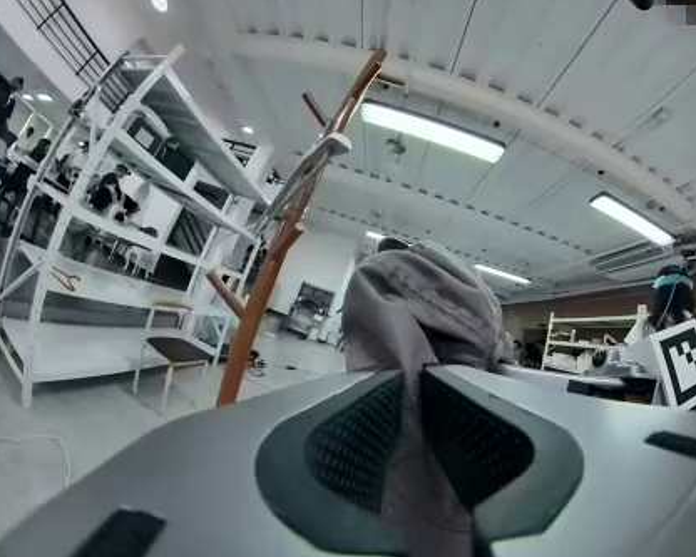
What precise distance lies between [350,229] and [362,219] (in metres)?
0.340

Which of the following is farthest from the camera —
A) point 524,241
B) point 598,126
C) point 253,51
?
point 524,241

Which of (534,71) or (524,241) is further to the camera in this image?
(524,241)

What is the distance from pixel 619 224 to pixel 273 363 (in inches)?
200.89

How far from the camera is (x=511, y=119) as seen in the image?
141.2 centimetres

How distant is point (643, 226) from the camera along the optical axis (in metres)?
1.404

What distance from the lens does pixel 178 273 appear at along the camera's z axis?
4.547 metres

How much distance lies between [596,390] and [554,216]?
11.881 ft

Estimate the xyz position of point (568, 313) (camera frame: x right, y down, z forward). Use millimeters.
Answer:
(4511, 924, 4070)

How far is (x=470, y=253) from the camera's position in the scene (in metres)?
4.890

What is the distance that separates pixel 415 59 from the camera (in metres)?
1.444

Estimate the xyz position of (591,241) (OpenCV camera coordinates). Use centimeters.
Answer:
(362.2, -43.9, 267.2)

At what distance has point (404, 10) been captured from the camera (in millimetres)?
1098

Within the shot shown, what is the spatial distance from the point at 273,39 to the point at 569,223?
4095mm

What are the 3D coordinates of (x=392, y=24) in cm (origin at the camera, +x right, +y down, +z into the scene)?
(20.8, -176.9, 122.9)

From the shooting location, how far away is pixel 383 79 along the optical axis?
20.84 inches

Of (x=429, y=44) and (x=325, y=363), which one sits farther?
(x=325, y=363)

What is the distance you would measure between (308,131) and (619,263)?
16.728 feet

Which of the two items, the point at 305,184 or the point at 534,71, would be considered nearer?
the point at 305,184

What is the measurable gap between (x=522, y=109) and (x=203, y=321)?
3923 mm

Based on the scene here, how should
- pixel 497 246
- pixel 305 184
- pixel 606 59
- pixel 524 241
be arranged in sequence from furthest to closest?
pixel 497 246 → pixel 524 241 → pixel 606 59 → pixel 305 184

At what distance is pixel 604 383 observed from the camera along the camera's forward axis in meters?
0.122

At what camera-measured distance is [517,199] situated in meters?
2.593
